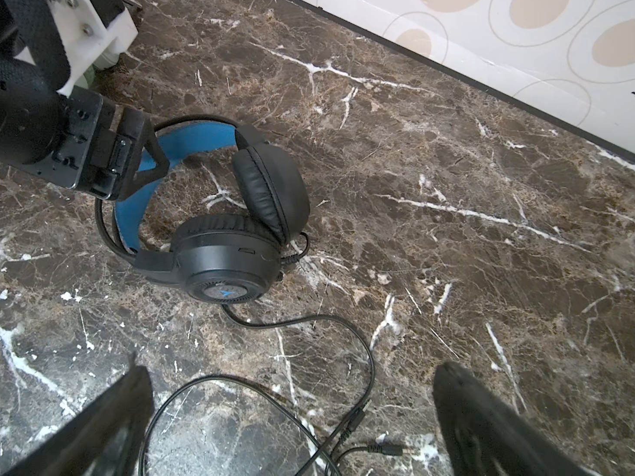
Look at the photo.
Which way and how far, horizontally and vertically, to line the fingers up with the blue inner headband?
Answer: The planar move that aligns the end effector with the blue inner headband is 10.7 centimetres left and 0.6 centimetres up.
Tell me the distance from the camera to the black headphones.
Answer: From where the picture was taken, the black headphones are about 23.5 centimetres away.
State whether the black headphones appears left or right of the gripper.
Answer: Relative to the end effector, the black headphones falls on the left.
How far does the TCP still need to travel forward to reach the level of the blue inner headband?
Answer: The gripper's remaining advance to be level with the blue inner headband is 28.6 centimetres.
